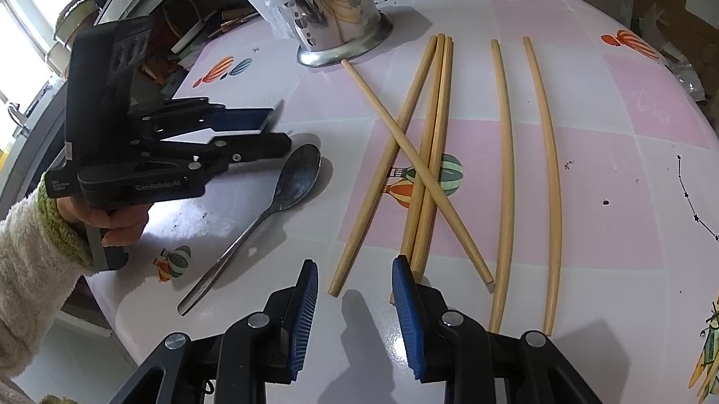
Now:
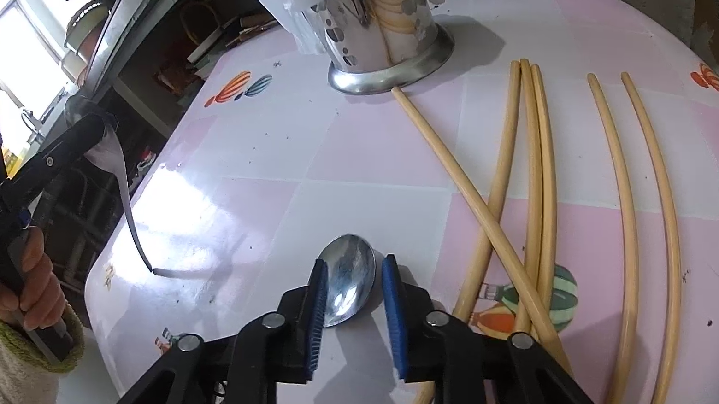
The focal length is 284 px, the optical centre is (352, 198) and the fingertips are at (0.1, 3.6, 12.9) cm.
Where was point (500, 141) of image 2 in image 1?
[410, 86]
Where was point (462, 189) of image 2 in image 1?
[382, 116]
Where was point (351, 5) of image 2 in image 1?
[313, 1]
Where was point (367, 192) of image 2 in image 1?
[319, 126]
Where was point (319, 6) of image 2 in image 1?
[289, 3]
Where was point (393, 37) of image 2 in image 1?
[343, 23]
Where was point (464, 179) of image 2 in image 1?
[384, 111]
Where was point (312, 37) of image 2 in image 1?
[285, 26]
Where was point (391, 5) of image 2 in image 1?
[341, 1]
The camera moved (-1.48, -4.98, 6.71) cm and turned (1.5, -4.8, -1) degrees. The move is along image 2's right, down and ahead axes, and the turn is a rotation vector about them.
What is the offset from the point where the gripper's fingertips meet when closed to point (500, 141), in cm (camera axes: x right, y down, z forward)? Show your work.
In image 1: (410, 86)
Lens distortion: too large to triangulate
Estimated depth ≈ 13.9 cm
Right of the camera ≈ 8.2 cm
Down from the camera ≈ -3.1 cm
From the fingertips = (right, down, depth) - fingertips = (8.2, -3.1, 13.9) - (0.1, 3.6, 12.9) = (8.1, -6.7, 1.0) cm
Is that point where the fingertips would close? no
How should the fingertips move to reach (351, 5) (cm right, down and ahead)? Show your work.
In image 1: (313, 1)
Lens distortion: too large to triangulate
Estimated depth ≈ 15.7 cm
Right of the camera ≈ -0.1 cm
Down from the camera ≈ -12.8 cm
From the fingertips = (right, down, depth) - fingertips = (-0.1, -12.8, 15.7) - (0.1, 3.6, 12.9) = (-0.2, -16.4, 2.8) cm
Is that point where the fingertips would close? no
